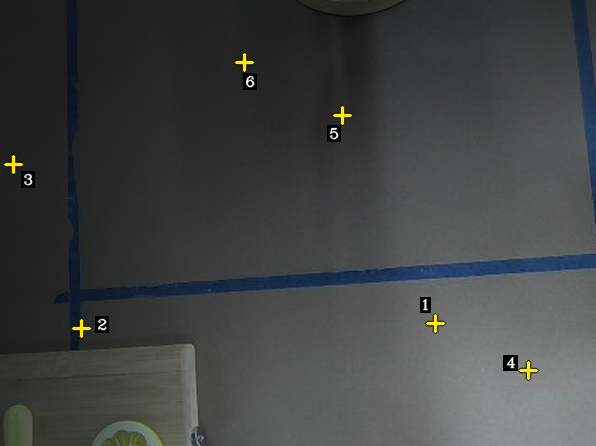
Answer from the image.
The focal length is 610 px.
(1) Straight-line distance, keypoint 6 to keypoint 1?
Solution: The distance is about 25.0 centimetres.
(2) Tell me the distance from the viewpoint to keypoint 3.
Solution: Roughly 51.7 centimetres from the viewpoint.
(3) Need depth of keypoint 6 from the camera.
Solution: 48.1 centimetres, roughly.
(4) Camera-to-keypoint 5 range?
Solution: 46.0 centimetres.
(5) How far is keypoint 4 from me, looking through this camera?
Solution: About 41.4 centimetres from the camera.
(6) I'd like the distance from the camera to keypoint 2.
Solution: It's about 49.0 centimetres away.
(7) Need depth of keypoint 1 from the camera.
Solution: Estimated at 43.1 centimetres.
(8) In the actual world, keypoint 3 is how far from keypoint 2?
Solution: Just about 15.1 centimetres.
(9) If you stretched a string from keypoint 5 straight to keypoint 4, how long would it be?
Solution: It's about 22.8 centimetres.
